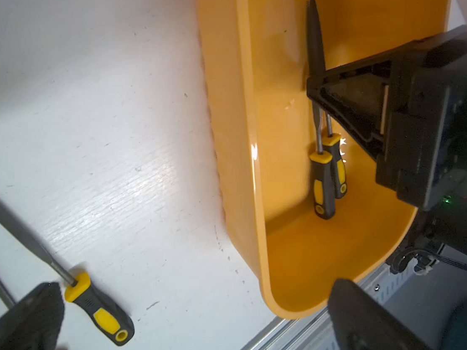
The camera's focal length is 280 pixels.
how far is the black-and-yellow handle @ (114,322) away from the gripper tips 12.8 centimeters
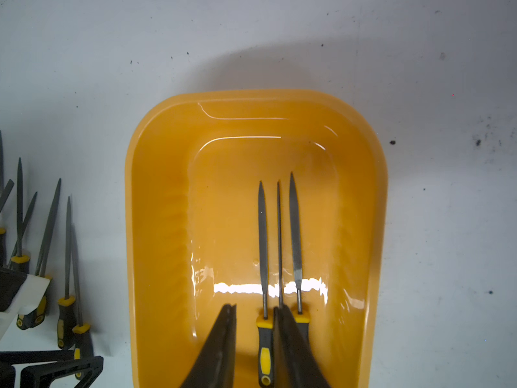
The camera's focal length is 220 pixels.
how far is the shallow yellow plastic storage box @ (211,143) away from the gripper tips 14.7 centimeters
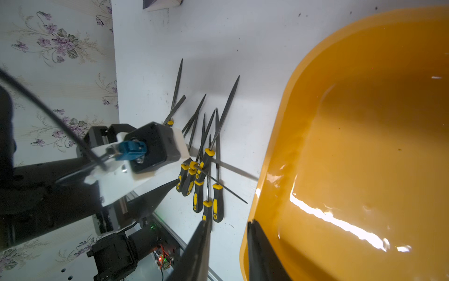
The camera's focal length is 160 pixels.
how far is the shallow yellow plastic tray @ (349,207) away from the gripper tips 13.7 centimeters
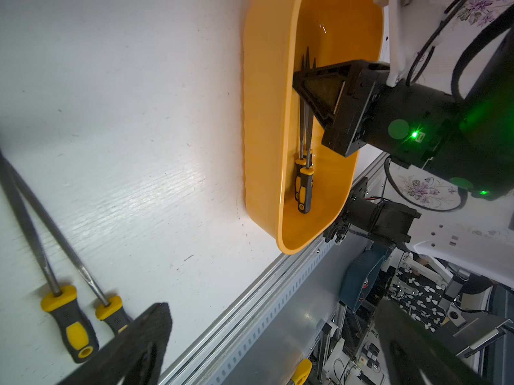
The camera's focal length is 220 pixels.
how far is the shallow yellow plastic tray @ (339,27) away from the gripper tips 28.6 centimeters
